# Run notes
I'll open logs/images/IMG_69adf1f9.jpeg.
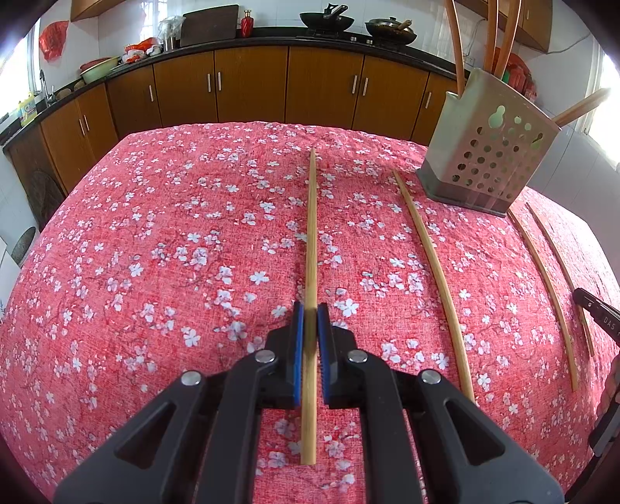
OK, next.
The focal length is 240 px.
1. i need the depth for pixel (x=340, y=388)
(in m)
0.063
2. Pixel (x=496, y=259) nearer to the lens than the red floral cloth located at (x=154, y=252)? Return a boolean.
false
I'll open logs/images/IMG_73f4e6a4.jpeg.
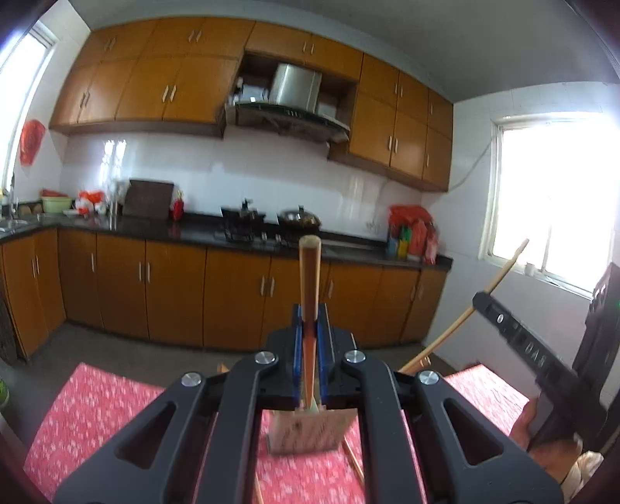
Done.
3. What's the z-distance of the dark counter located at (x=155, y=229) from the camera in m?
1.274
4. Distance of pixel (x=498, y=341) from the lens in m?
1.280
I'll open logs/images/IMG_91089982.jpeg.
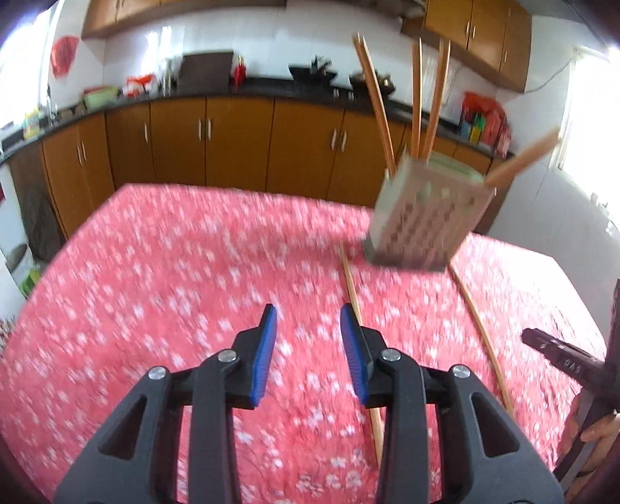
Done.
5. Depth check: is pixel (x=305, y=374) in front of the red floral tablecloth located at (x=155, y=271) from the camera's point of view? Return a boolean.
true
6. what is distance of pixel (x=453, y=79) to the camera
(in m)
1.359
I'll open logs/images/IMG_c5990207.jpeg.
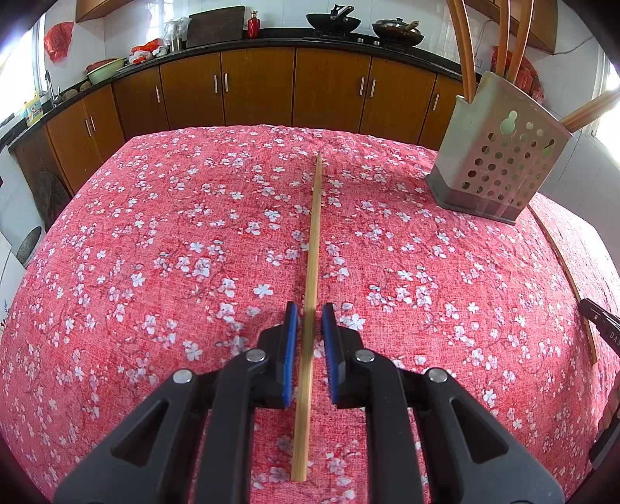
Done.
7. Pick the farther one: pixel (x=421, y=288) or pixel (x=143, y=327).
pixel (x=421, y=288)
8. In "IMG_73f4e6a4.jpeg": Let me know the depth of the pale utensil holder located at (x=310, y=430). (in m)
0.287
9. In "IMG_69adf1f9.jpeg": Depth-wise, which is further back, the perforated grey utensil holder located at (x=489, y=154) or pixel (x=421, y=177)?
pixel (x=421, y=177)
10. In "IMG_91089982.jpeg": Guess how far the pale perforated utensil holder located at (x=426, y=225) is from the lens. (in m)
0.257
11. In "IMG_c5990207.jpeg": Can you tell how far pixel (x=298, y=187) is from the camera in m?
0.206
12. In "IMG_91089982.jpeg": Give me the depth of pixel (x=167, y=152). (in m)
1.180
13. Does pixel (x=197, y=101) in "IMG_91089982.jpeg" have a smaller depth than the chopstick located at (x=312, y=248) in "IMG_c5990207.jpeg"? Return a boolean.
false
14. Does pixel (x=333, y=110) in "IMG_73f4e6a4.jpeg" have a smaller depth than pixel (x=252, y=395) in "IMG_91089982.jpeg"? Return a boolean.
false
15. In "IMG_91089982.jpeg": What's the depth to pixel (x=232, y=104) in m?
1.059
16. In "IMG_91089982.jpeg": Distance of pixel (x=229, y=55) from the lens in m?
1.213
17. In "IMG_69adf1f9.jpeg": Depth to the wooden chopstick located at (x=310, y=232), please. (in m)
0.168
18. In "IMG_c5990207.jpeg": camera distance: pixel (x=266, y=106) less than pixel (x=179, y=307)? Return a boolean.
false
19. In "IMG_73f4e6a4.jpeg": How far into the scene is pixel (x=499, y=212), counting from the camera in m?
1.510
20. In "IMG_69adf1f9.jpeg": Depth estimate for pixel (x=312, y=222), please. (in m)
0.174
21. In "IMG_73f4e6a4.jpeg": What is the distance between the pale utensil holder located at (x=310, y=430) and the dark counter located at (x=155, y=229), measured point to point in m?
1.448
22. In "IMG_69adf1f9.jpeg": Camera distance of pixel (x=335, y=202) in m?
0.197
